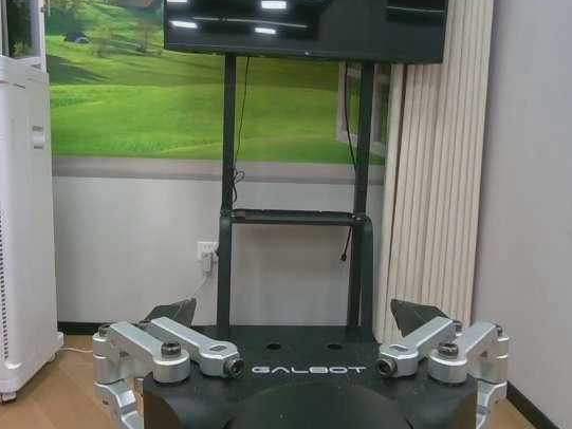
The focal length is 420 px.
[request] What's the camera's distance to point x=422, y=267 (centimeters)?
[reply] 164.0 cm.
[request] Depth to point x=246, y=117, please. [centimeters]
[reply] 165.8 cm.
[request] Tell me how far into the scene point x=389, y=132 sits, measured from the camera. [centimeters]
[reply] 157.7 cm.
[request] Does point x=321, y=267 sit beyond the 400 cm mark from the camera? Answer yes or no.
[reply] No.
